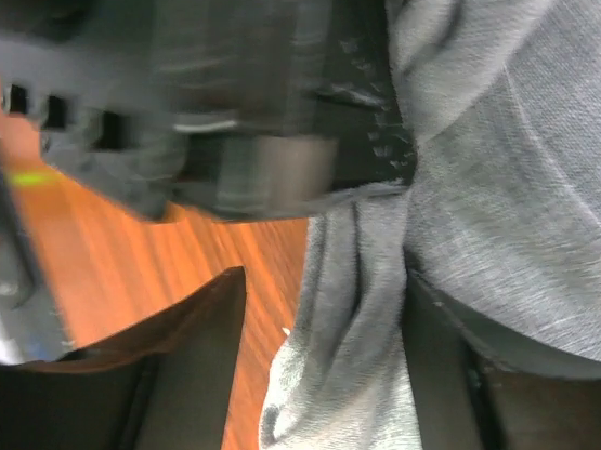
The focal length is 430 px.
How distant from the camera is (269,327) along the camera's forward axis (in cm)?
19.9

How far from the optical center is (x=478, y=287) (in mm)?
137

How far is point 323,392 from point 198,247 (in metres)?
0.102

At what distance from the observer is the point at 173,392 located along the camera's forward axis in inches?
3.20

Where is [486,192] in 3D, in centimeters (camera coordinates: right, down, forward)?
(5.8, -1.0, 13.0)

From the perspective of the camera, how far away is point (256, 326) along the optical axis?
20.4cm

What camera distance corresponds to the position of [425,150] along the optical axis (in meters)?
0.139

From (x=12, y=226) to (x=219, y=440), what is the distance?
1.079 ft

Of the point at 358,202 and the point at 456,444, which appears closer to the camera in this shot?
the point at 456,444

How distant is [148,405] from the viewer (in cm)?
7.0

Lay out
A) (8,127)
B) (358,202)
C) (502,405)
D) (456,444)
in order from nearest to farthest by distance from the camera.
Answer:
(502,405), (456,444), (358,202), (8,127)

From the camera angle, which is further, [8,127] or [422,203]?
[8,127]

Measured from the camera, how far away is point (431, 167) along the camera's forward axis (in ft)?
0.456

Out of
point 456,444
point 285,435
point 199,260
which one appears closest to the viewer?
point 456,444

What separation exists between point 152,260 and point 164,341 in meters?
0.172

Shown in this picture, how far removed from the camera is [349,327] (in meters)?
0.149

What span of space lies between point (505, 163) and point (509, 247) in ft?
0.085

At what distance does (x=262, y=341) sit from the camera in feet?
0.669

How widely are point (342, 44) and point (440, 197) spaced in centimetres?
6.8

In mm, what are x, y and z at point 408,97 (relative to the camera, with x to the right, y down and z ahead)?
(34, -40, 132)

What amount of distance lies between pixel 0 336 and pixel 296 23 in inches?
18.83

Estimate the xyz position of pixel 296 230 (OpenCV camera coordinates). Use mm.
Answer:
(-2, 2, 179)

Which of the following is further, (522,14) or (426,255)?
(426,255)
